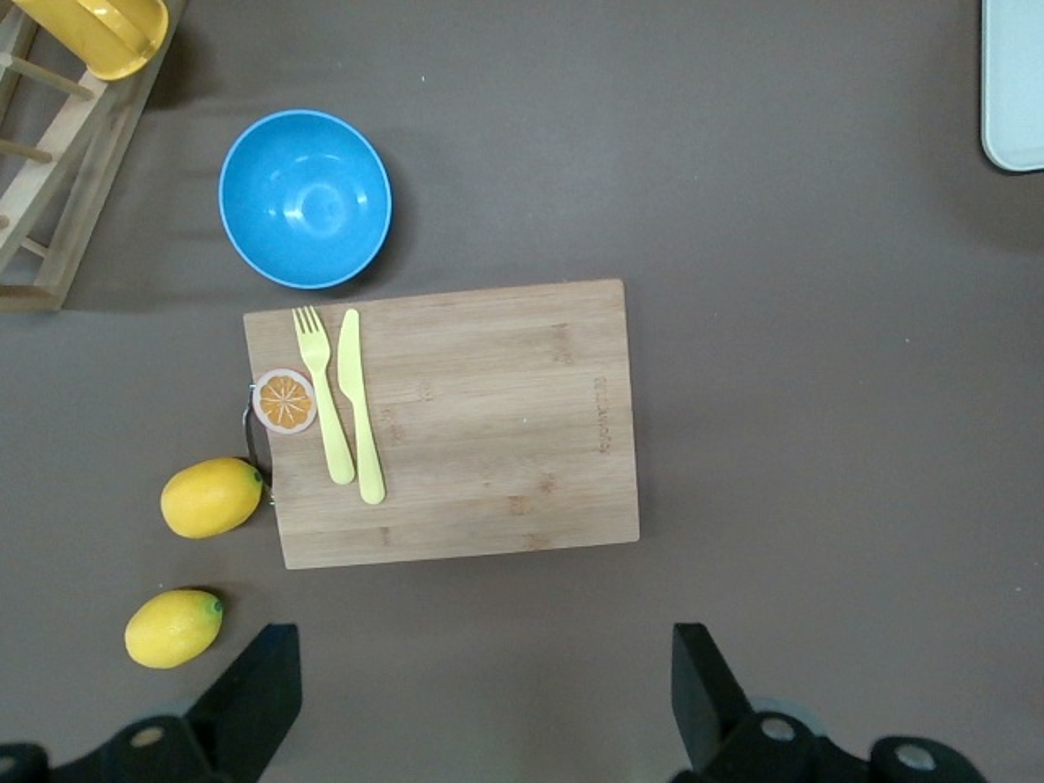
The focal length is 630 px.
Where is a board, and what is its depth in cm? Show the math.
Position in the image: (473, 424)
Endpoints: (269, 440), (632, 410)
Size in the image = sqrt((632 - 269)**2 + (440 - 410)**2) = 364 px
Actual size ~ 32.5 cm
Depth = focal length * actual size / size in the image = 630 * 32.5 / 364 = 56.2 cm
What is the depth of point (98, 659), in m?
0.615
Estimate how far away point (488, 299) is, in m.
0.544
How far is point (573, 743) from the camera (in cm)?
62.7
